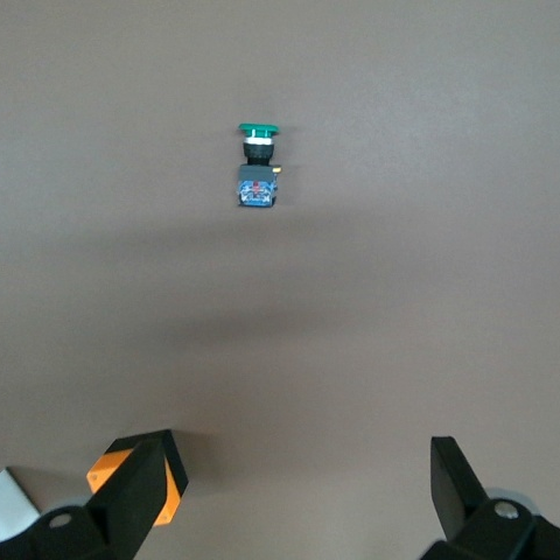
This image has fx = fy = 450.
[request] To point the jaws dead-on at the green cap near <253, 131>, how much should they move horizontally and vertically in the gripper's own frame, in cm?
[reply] It's 5.8cm left and 17.1cm up.
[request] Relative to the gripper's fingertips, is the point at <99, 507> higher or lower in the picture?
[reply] The point at <99, 507> is lower in the picture.
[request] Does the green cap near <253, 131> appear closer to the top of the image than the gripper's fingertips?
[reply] Yes.
